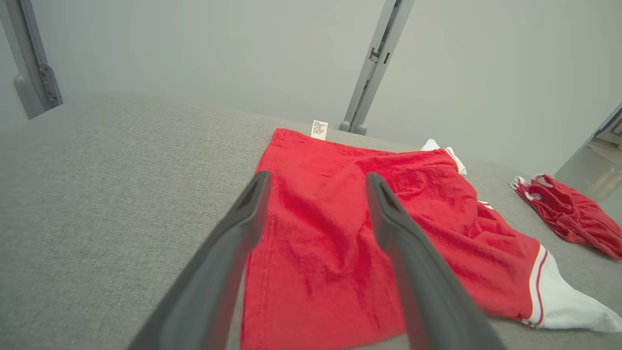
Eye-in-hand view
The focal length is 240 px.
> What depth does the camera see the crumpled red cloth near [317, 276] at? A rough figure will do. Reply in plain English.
The depth is 21 cm.
